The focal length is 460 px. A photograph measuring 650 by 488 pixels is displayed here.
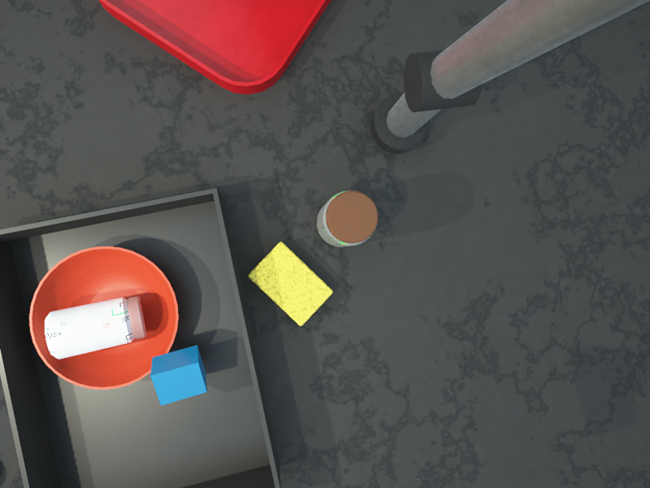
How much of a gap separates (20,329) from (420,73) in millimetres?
598

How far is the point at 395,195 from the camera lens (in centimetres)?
70.2

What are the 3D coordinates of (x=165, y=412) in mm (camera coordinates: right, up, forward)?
(-225, -238, 655)

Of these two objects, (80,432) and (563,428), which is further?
(563,428)

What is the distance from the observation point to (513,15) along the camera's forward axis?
0.321m

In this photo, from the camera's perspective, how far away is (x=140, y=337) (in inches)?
24.12

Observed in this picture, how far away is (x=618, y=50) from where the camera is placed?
2.454ft

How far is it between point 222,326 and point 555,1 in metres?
0.549

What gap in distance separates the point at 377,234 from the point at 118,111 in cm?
41.3

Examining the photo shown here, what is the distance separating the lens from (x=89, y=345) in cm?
58.0

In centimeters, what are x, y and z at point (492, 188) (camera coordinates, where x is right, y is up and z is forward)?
(26.0, 8.6, 71.9)

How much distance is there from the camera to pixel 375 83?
0.703 metres

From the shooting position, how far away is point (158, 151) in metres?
0.666

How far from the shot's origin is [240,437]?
665mm

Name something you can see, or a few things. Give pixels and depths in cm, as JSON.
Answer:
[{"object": "bowl", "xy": [101, 284], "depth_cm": 64.5}, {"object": "sponge", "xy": [290, 284], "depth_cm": 65.4}, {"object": "jar", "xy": [94, 326], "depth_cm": 57.8}]

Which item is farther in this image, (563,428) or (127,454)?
(563,428)

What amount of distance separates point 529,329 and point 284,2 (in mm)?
619
